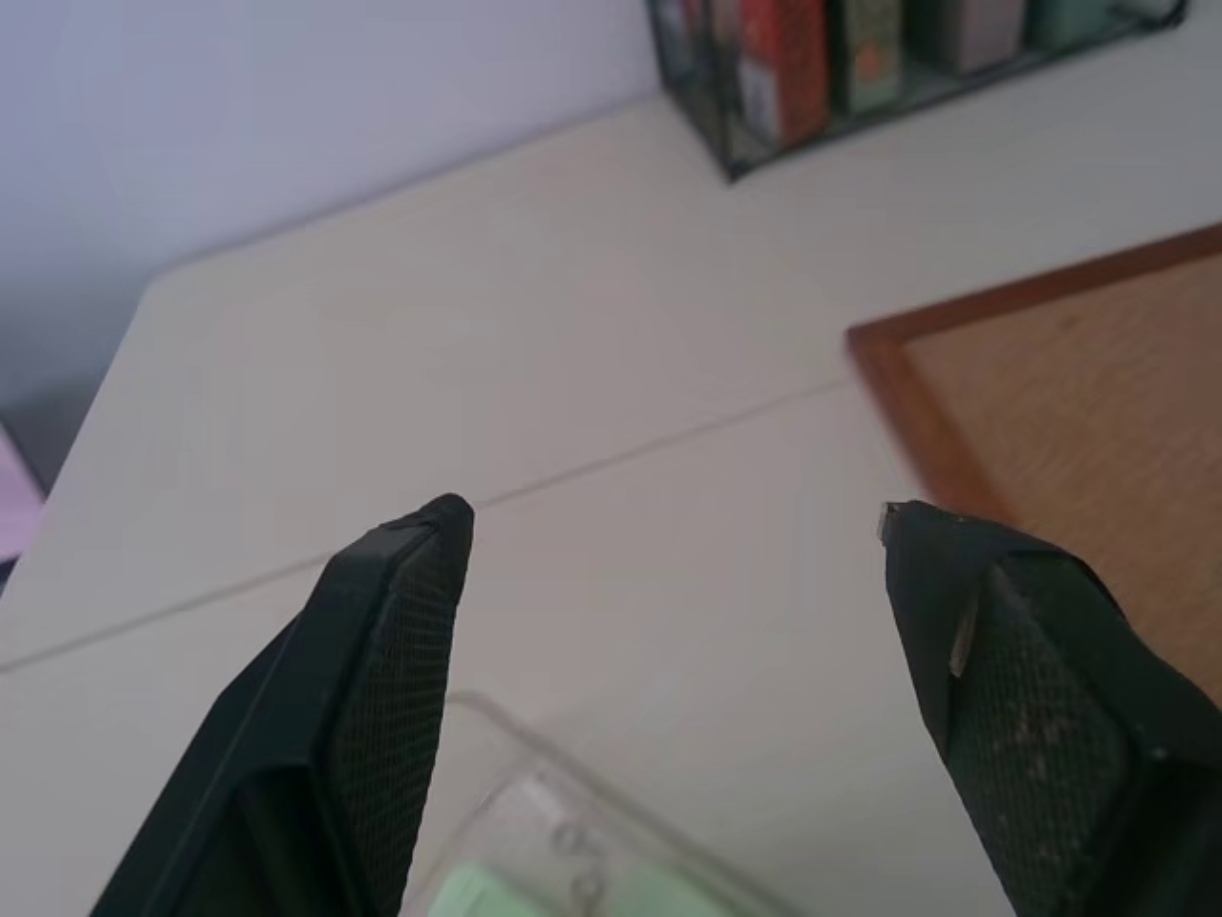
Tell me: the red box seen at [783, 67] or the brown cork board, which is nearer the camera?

The brown cork board.

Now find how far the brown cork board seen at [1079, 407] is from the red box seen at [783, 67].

0.290 metres.

